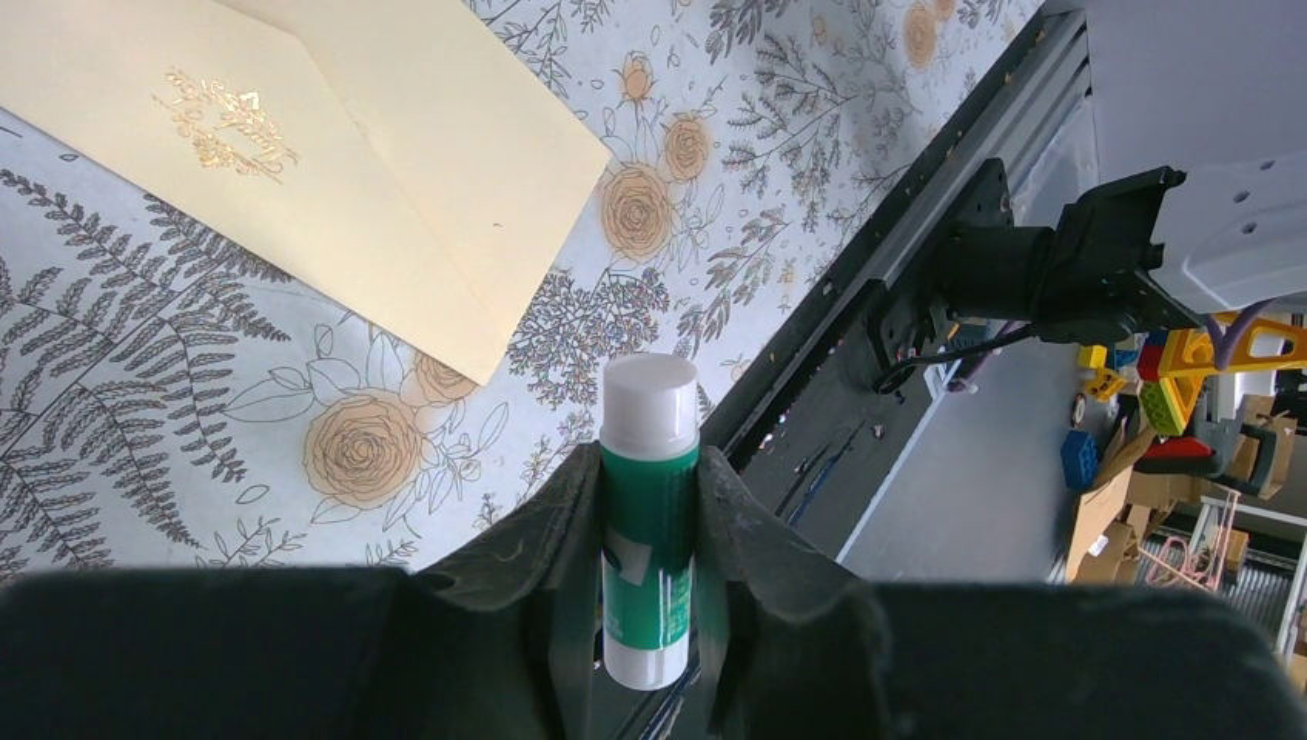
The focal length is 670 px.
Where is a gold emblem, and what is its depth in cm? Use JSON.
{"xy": [242, 130], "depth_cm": 18.8}
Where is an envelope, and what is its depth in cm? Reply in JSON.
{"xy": [338, 124], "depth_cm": 20.4}
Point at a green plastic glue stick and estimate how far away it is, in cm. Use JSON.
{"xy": [651, 409], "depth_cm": 11.9}
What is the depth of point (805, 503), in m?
0.402
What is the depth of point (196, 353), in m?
0.191
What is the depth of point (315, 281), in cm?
20.7
